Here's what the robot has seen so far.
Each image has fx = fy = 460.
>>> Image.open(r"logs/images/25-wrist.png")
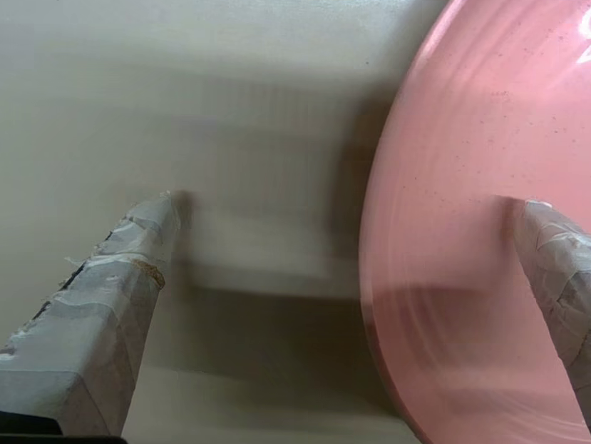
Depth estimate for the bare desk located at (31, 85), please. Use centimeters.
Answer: 11.9 centimetres
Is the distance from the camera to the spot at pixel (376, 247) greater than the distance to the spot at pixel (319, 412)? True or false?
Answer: false
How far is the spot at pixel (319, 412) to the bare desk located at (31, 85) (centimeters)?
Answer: 13.1 centimetres
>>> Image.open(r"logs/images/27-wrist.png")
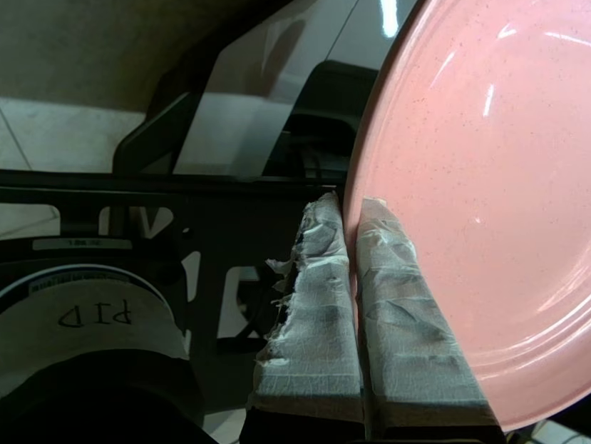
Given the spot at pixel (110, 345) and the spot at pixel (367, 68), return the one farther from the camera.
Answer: the spot at pixel (367, 68)
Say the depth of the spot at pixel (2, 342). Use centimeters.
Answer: 16.5 centimetres
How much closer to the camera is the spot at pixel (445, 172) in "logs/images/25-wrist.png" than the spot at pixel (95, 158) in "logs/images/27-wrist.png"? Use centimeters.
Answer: 50.2 centimetres
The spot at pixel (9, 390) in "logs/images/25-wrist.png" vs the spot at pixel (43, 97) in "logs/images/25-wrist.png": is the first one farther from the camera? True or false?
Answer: false
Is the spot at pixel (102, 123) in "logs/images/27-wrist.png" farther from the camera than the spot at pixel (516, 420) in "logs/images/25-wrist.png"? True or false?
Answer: true
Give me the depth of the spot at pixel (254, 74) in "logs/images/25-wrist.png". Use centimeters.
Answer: 11.8 centimetres
